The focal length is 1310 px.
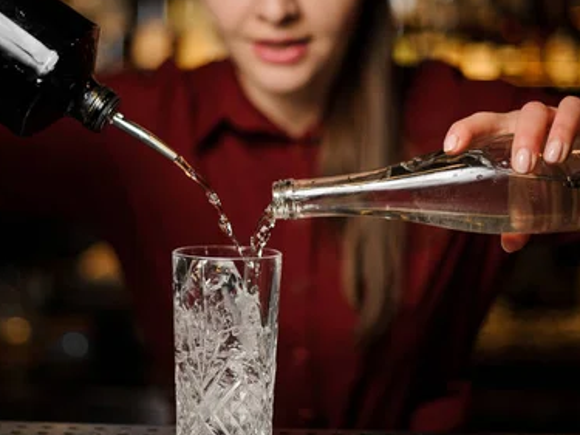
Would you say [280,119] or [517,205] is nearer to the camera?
[517,205]

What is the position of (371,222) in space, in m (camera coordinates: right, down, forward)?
(0.12, 0.01, 1.85)

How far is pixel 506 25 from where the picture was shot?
10.4 feet

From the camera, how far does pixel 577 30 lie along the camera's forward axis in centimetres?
318

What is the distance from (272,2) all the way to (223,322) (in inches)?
29.2

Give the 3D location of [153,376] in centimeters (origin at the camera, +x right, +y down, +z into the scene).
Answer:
(-23, 27, 219)

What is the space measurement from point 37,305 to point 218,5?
1547mm

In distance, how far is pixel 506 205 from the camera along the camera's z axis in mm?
1308

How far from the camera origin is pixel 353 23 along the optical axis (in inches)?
74.6

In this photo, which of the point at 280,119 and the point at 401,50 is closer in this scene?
the point at 280,119

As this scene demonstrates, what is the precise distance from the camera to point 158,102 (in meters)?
2.00

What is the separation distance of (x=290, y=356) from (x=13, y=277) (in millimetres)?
1538

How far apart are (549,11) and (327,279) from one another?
1.54m

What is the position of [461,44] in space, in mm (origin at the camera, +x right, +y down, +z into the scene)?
(412, -416, 3153)

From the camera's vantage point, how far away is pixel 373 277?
1.87m

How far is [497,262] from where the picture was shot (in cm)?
196

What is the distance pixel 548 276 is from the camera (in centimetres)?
322

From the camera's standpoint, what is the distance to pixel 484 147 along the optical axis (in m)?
1.29

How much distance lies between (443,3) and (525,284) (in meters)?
0.71

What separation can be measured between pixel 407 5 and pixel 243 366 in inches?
82.1

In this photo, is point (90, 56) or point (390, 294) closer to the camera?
point (90, 56)

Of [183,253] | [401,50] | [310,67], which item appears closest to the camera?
[183,253]

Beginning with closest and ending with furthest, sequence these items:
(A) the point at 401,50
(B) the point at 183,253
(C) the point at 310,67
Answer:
(B) the point at 183,253 → (C) the point at 310,67 → (A) the point at 401,50
